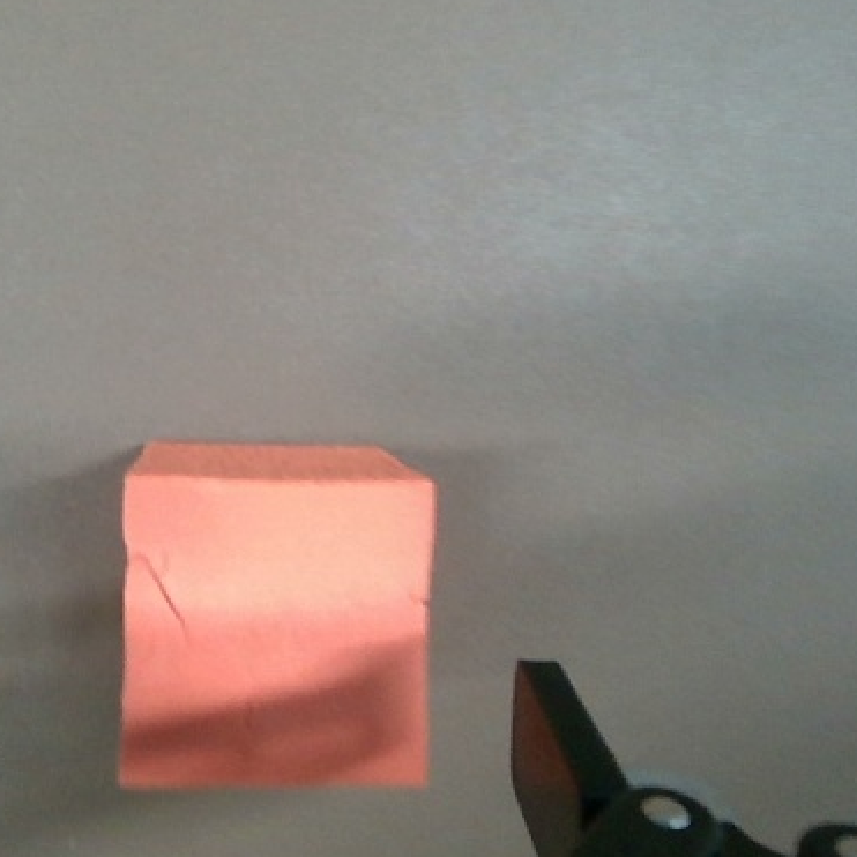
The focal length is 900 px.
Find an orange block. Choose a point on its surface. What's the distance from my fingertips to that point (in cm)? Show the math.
Where the fingertips would meet: at (251, 711), depth ~ 16.4 cm
Orange block: at (278, 560), depth ~ 16.4 cm
Forward = object depth - fingertip depth = 16.4 - 16.4 = 0.0 cm
Right of the fingertips ~ 0.5 cm
Down from the fingertips ~ -2.8 cm
Straight-line distance = sqrt(forward**2 + right**2 + down**2) = sqrt(0.0**2 + 0.5**2 + (-2.8)**2) = 2.8 cm
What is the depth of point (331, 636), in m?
0.165
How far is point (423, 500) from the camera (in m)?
0.167
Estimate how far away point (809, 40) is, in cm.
23.4
